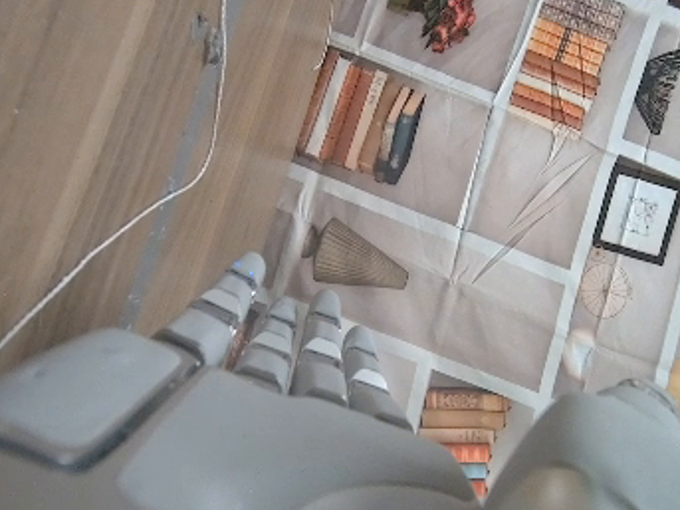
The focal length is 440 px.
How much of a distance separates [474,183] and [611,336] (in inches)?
9.78

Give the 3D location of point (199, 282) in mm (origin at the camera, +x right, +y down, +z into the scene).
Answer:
(-112, 22, 357)

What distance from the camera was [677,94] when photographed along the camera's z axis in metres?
0.58

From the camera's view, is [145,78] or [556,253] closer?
[145,78]

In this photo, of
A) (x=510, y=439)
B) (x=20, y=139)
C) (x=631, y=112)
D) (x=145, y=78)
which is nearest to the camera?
(x=20, y=139)

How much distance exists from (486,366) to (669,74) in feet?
1.41

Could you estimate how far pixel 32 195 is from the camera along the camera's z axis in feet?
0.56

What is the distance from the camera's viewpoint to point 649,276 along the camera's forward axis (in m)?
0.55

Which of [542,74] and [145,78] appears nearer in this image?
[145,78]

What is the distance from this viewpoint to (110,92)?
0.20 meters

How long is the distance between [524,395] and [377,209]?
0.28 m

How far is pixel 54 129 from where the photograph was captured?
0.17 metres

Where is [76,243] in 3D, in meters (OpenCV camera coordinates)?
(-0.115, -0.004, 0.199)

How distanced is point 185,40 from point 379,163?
34.9 cm

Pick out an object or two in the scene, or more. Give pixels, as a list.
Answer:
- string [195,181]

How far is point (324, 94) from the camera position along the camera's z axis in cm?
58.2

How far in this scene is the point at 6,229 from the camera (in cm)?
16.1

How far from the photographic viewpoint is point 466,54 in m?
0.59
